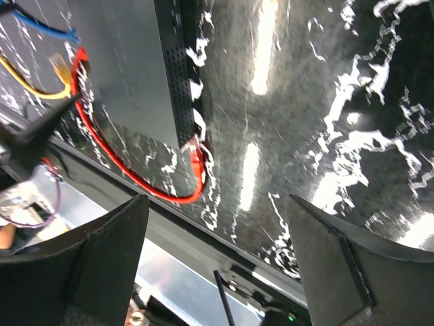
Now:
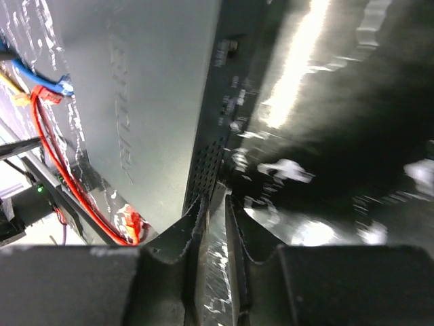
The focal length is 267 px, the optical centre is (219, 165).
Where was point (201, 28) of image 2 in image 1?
out of view
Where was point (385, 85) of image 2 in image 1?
out of view
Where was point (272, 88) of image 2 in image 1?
out of view
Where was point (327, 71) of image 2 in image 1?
out of view
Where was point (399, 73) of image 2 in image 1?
out of view
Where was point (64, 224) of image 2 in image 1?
[55, 176]
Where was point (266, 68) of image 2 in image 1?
out of view
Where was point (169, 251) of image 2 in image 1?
on the gripper
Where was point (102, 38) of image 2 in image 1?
out of view
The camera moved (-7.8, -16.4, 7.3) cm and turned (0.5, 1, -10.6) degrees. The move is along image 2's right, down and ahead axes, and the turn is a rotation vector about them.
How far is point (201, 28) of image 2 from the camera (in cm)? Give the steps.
In image 1: out of view, so can't triangulate
Estimated depth ≈ 7.7 cm
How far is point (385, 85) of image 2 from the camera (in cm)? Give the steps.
In image 1: out of view, so can't triangulate
Estimated depth ≈ 7.7 cm
